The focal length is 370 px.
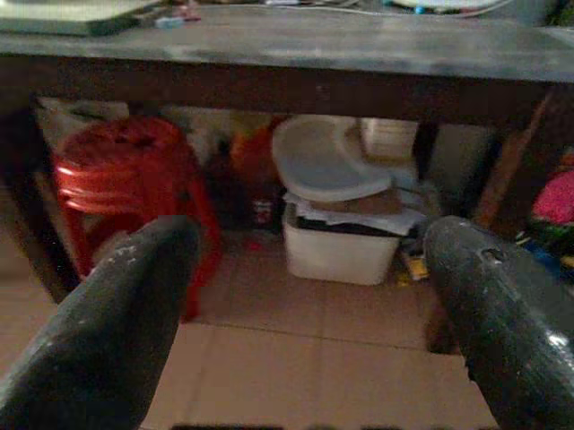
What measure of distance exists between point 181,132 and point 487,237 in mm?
844

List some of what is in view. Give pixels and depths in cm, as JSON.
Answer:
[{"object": "wooden bench", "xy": [287, 54], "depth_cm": 47.7}, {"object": "white bin", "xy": [345, 242], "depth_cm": 92.4}, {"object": "red stool", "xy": [126, 176], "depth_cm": 70.9}]

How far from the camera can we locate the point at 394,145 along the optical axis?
1.032 meters

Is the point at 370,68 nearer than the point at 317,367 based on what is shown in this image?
Yes

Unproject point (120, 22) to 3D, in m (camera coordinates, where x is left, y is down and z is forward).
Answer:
(0.260, -0.294, 0.562)

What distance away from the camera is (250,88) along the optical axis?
20.61 inches

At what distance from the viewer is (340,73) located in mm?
492

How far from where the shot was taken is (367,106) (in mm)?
524

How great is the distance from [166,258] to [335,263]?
36.44 inches

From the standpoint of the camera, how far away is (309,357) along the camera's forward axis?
87.0 cm

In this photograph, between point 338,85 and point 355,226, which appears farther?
point 355,226

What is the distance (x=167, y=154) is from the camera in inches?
30.23

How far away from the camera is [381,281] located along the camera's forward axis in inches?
40.48

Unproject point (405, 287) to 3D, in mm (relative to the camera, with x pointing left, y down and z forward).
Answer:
(-326, 207, 1031)

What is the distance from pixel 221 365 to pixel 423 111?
0.695 metres

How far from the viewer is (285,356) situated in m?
0.871

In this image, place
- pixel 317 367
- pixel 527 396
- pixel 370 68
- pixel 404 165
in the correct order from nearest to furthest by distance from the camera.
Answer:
pixel 527 396 < pixel 370 68 < pixel 317 367 < pixel 404 165

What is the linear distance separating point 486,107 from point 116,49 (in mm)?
511
